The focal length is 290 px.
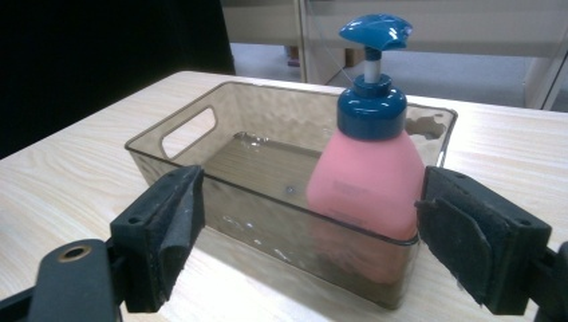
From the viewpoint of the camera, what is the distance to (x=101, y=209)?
1.056ft

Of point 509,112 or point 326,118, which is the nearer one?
point 326,118

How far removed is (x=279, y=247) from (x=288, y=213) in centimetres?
5.1

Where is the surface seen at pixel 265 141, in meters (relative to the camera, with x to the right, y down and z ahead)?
(-0.022, -0.027, 0.382)

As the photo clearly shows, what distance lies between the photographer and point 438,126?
25.6 cm

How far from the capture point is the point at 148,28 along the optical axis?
123.7 cm

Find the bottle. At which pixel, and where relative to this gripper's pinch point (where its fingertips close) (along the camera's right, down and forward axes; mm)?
(367, 169), offset (37, -4, 46)

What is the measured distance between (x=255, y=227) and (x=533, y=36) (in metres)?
1.525

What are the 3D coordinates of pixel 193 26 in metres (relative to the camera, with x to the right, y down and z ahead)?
(-0.425, -0.645, 1.376)

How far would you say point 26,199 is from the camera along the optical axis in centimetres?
35.9

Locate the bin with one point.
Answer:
(206, 165)

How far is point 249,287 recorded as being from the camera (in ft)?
0.735

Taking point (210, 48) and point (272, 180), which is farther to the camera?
point (210, 48)

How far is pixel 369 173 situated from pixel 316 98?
0.174 m

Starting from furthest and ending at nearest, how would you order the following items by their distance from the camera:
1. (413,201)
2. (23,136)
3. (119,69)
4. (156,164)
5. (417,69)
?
1. (417,69)
2. (119,69)
3. (23,136)
4. (156,164)
5. (413,201)

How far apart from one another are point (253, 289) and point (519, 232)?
0.640 feet

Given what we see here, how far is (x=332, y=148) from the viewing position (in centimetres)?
17.3

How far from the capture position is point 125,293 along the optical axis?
0.066m

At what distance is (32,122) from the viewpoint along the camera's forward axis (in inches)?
35.06
